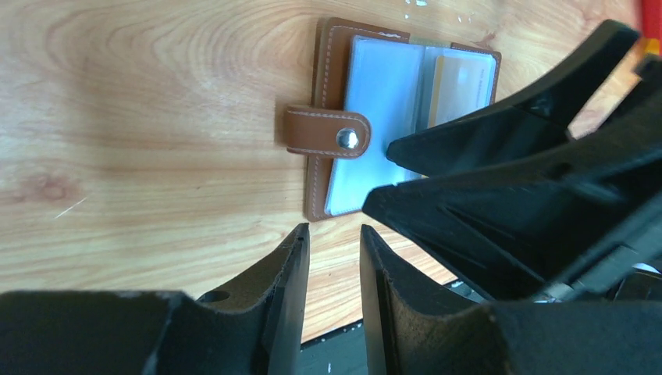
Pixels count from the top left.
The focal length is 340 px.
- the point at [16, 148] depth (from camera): 10.9 centimeters.
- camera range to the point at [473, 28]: 22.5 centimeters.
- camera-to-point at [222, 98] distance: 14.3 centimeters.
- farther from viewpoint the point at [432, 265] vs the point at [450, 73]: The point at [432, 265].
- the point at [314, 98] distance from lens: 16.9 centimeters.
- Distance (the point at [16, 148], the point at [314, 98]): 11.5 centimeters.
